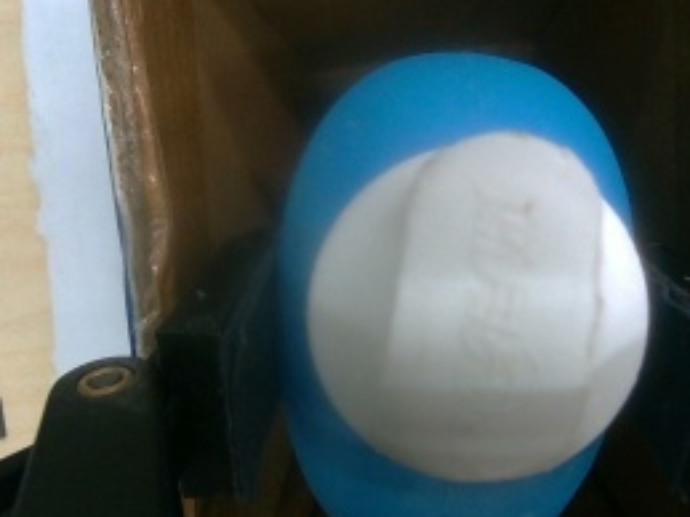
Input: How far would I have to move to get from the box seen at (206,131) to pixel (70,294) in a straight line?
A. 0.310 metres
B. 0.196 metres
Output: B
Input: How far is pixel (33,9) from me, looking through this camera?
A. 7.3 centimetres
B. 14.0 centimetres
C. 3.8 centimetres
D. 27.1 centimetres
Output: D
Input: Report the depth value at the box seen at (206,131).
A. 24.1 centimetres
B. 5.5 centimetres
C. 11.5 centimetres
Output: C
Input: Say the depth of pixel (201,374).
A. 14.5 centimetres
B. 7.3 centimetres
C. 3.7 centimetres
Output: B
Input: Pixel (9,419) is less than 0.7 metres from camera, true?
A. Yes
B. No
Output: A
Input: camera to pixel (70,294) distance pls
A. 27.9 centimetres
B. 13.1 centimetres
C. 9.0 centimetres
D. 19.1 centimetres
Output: A
